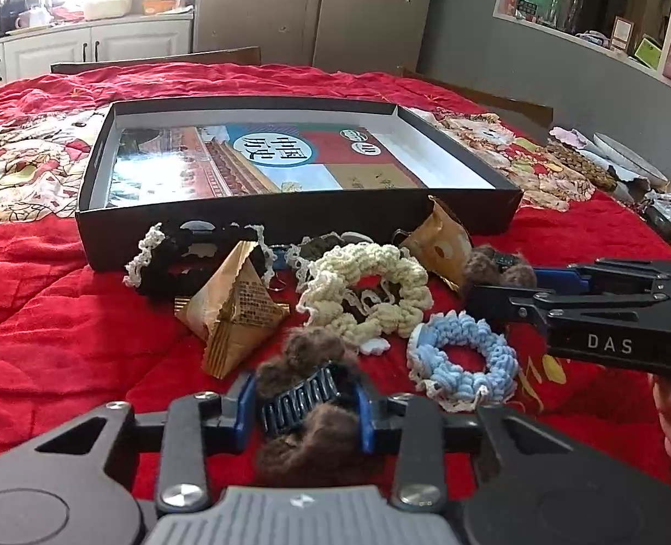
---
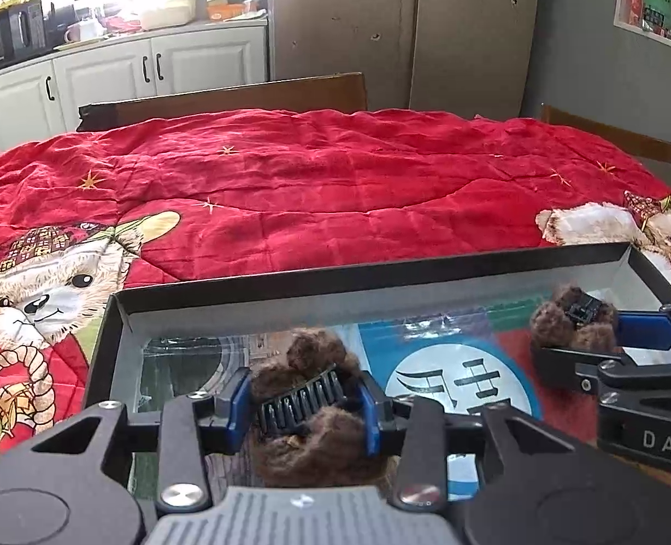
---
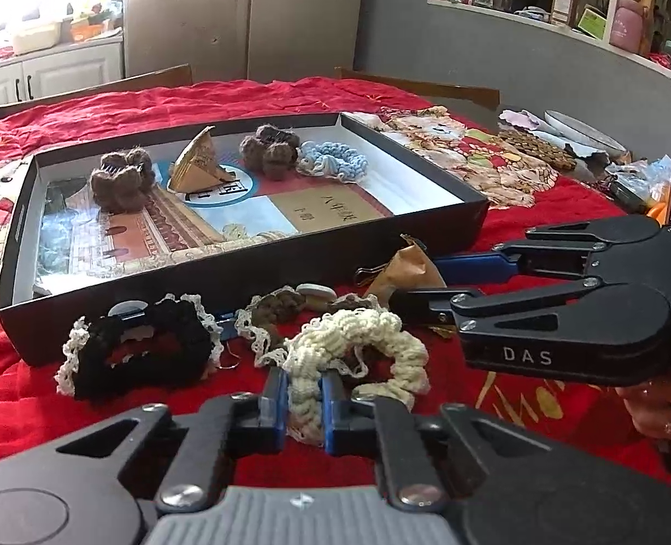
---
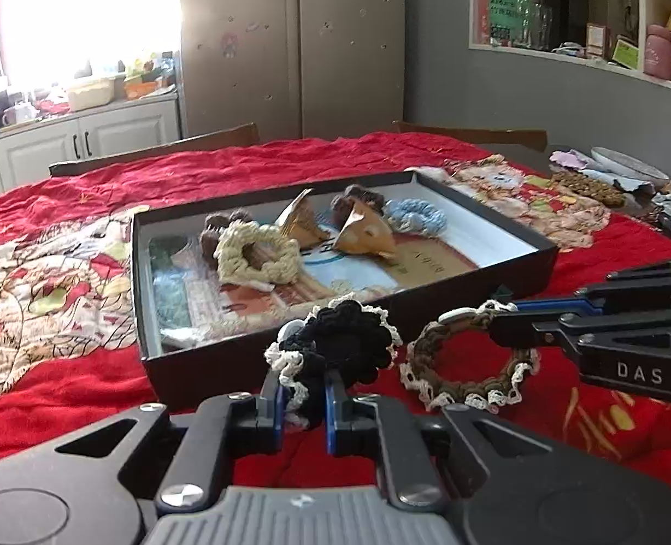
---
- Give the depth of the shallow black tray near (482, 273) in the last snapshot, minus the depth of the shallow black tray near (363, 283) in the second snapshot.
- 0.073 metres
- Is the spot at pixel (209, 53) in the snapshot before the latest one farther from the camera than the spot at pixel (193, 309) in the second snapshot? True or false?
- true
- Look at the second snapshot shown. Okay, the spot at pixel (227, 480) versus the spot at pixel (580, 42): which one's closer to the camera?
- the spot at pixel (227, 480)
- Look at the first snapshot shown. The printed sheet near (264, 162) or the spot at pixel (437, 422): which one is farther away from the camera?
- the printed sheet near (264, 162)
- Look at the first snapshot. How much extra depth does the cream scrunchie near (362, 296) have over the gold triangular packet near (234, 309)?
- 0.043 metres
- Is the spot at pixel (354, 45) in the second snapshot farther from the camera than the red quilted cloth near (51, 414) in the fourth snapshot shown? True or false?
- true
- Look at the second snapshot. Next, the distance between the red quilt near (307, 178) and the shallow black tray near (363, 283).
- 0.167 metres
